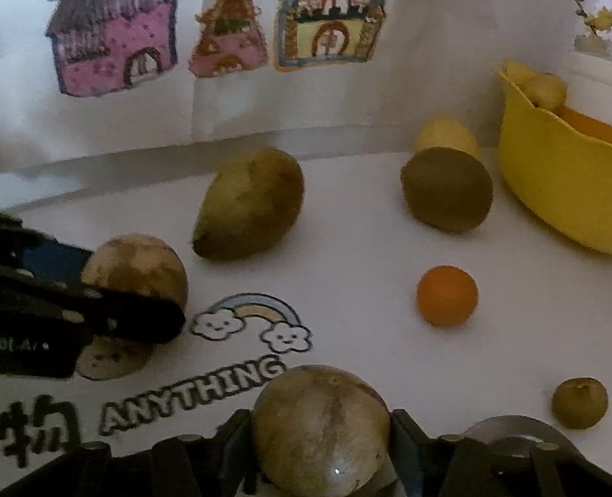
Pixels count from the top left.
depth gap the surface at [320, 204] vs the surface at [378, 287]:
0.055 metres
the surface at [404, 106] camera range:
0.342 metres
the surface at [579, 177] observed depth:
0.258 metres
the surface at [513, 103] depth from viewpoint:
0.298 metres
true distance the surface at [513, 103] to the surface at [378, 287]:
0.190 metres
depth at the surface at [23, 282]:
0.108 metres
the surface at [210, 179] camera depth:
0.300 metres
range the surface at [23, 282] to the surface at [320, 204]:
0.211 metres
